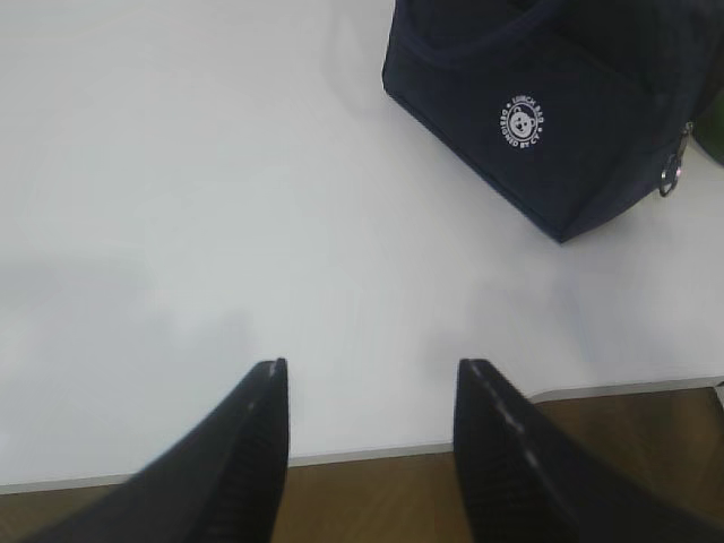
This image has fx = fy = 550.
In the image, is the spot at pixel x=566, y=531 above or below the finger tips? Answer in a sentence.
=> The spot at pixel x=566, y=531 appears below the finger tips in the image.
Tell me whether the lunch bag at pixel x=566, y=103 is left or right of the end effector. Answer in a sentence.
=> In this image, the lunch bag at pixel x=566, y=103 sits on the gripper's right.
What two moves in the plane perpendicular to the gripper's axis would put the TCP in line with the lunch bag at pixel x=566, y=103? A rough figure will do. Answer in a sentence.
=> The alignment correction needed for the lunch bag at pixel x=566, y=103 in the tool frame is 11cm right and 4cm up.
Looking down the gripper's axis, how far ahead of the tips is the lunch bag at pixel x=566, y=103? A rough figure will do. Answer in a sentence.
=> Depth-wise, along the approach, the lunch bag at pixel x=566, y=103 lies in front of the fingers by 22cm.
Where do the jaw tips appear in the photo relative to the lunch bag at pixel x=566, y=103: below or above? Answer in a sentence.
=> The jaw tips appear below the lunch bag at pixel x=566, y=103 in the photo.
